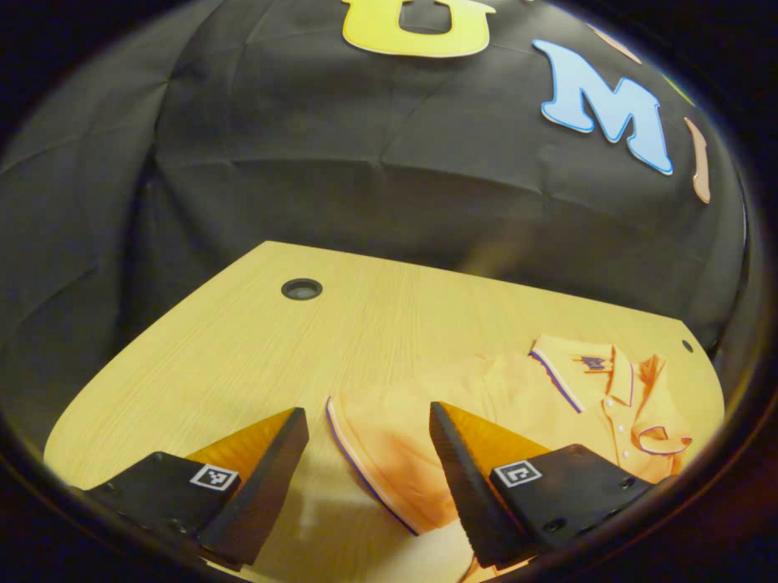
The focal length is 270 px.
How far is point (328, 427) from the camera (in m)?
0.192
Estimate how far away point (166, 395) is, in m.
0.179
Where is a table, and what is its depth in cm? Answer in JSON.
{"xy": [232, 358], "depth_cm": 24.3}
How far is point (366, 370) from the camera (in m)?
0.255
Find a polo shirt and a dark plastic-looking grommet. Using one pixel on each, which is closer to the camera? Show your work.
Polo shirt: pixel (501, 398), depth ≈ 22.5 cm
Dark plastic-looking grommet: pixel (301, 288), depth ≈ 38.4 cm
Comparison: 22.5 < 38.4
Closer to the camera: polo shirt
